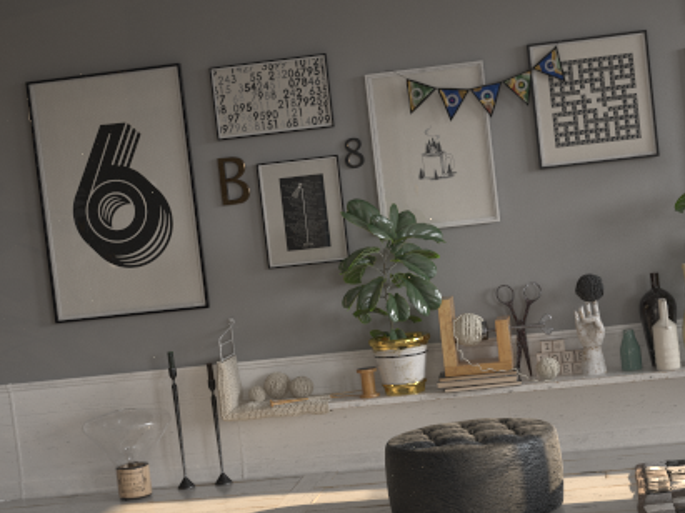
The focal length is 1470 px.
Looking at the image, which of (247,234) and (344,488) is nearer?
(344,488)

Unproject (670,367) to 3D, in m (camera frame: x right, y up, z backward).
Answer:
(1.53, -0.52, -6.83)

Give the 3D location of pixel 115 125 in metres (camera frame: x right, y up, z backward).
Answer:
(-1.14, 0.66, -7.48)

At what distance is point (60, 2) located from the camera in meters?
7.51

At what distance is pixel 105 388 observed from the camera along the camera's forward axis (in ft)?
24.9

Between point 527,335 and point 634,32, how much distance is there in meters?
1.55

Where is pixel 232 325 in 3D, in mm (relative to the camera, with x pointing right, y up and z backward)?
(-554, -350, -7471)

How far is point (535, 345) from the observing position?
7225 millimetres

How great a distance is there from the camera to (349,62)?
7289mm

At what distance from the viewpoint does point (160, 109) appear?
24.4 ft

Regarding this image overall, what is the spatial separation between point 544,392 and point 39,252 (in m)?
2.67

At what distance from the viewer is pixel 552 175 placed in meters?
7.16

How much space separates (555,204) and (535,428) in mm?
1523

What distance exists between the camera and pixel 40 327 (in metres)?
7.64

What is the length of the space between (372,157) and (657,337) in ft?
5.40

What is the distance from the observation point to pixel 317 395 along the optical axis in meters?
7.36

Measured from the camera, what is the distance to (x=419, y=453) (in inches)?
230

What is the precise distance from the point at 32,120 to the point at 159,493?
1.99 meters

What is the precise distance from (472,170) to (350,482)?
1.62 meters

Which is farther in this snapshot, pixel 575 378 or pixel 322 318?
pixel 322 318
